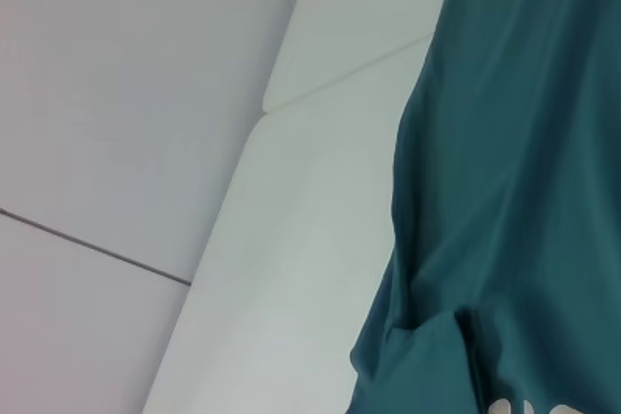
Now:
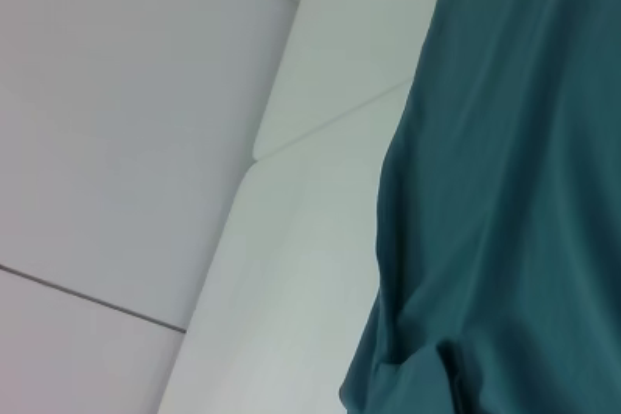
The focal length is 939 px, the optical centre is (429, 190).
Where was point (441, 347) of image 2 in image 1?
[458, 314]
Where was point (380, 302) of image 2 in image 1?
[394, 264]
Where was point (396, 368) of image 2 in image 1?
[409, 333]
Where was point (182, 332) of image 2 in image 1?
[187, 285]
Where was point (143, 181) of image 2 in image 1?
[151, 130]
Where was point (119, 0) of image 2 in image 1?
out of view
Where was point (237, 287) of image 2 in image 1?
[245, 241]
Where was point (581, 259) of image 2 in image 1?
[609, 229]
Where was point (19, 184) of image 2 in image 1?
[25, 129]
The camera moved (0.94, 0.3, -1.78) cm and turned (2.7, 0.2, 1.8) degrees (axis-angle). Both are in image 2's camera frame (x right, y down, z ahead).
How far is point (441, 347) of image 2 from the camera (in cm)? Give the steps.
Match in image 1: (458, 314)
Lens distortion: small
Without the rotation = (458, 314) rotated by (-2.7, -0.2, -1.8) degrees = (460, 358)
Parallax in x = 460 − 441 = 19 px
Pixels from centre = 460 − 429 = 31 px
Depth = (focal length × move right − pixels from centre × move ahead) ÷ parallax = (939 × 0.94 − 31 × (-1.78)) ÷ 19 = (882.66 − (-55.18)) ÷ 19 = 937.84 ÷ 19 = 49.4 cm
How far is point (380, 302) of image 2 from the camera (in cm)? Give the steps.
Match in image 1: (394, 264)
Lens distortion: small
Without the rotation = (394, 264) rotated by (-2.7, -0.2, -1.8) degrees = (394, 310)
Parallax in x = 394 − 380 = 14 px
Pixels from centre = 394 − 429 = -35 px
Depth = (focal length × move right − pixels from centre × move ahead) ÷ parallax = (939 × 0.94 − (-35) × (-1.78)) ÷ 14 = (882.66 − 62.3) ÷ 14 = 820.36 ÷ 14 = 58.6 cm
